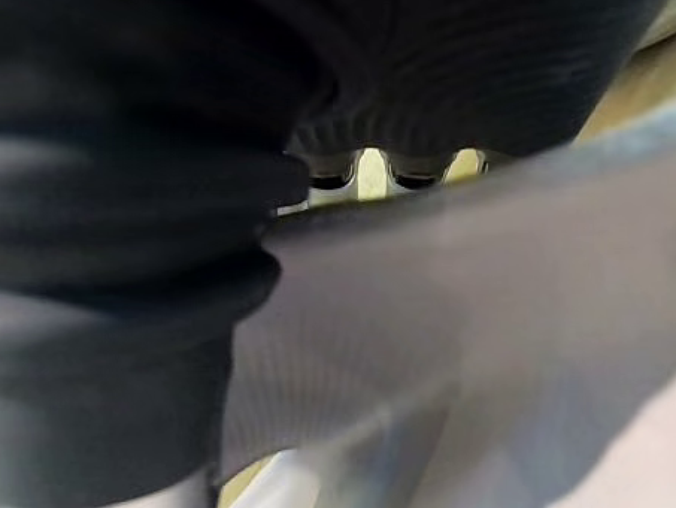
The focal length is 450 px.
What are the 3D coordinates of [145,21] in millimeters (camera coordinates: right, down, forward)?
(-15, -18, 38)

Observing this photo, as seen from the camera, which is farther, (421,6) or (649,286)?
(649,286)

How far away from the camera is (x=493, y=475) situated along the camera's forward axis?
0.126 meters

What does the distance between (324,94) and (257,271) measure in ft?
0.080

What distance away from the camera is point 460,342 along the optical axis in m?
0.122

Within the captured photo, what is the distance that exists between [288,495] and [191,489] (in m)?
0.072

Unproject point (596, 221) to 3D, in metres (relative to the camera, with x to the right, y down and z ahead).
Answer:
(0.066, -0.008, 0.112)

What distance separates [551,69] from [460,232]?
0.136 ft

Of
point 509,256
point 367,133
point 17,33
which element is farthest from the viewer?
point 509,256

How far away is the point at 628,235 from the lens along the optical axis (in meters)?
0.118

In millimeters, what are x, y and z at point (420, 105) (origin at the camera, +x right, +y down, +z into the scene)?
(13, -22, 71)

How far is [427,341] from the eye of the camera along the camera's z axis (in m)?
0.118

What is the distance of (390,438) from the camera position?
12.7 cm

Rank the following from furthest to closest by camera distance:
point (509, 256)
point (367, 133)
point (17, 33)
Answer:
point (509, 256), point (367, 133), point (17, 33)

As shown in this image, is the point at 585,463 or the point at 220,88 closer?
the point at 220,88

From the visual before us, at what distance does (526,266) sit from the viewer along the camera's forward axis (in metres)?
0.111

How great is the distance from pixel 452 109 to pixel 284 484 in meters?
0.108

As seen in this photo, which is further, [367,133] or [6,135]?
[367,133]

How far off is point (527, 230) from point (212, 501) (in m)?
0.087

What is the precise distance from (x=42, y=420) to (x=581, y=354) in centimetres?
13.5

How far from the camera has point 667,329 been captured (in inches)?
4.96

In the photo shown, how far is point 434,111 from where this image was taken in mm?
73

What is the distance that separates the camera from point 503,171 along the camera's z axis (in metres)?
0.099
